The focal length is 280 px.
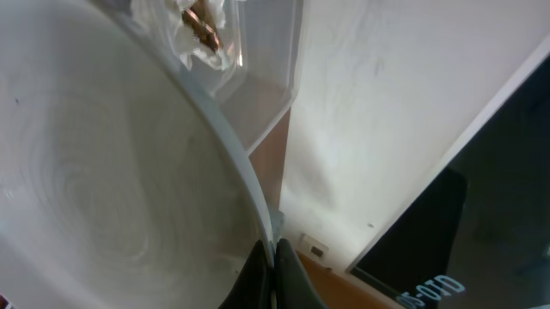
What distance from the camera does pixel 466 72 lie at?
1.422ft

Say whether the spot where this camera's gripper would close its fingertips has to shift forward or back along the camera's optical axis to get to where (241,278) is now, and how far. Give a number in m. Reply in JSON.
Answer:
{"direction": "back", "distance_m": 0.028}

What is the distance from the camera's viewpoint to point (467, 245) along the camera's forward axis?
27.28 inches

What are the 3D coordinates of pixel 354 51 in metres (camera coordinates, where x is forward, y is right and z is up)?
(0.518, 0.145, 0.193)

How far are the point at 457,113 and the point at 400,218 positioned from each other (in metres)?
0.375

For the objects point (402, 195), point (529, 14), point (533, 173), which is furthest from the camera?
point (402, 195)

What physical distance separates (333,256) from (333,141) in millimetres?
641

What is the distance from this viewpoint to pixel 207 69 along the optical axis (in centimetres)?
35.2

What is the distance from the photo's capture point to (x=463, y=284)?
0.800m

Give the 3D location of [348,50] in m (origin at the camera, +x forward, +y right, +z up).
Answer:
(0.522, 0.135, 0.198)

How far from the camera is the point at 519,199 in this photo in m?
0.541

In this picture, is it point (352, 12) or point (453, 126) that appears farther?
point (453, 126)

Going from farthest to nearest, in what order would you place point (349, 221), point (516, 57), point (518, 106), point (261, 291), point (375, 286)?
point (375, 286)
point (349, 221)
point (518, 106)
point (516, 57)
point (261, 291)

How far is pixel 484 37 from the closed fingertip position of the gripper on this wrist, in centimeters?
46.2

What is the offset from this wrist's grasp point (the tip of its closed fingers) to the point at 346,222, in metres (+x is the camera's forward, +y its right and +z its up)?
(0.837, 0.236, -0.191)

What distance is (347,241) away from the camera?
1.011 meters

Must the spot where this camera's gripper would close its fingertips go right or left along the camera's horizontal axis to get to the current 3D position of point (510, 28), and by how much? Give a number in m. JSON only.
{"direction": "right", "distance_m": 0.314}

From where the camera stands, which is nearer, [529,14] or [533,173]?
[529,14]

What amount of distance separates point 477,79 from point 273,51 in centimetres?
32.2

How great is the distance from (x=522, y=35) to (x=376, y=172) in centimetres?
39.4

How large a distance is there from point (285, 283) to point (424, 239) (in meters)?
0.836

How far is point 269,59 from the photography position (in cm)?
38.7

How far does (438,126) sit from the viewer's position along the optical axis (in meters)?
0.522

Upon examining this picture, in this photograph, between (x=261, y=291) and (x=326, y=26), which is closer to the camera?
(x=261, y=291)

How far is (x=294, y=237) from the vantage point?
126.1 centimetres

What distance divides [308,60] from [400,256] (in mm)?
680

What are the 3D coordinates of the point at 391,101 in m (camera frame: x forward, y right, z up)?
(0.544, 0.225, 0.106)
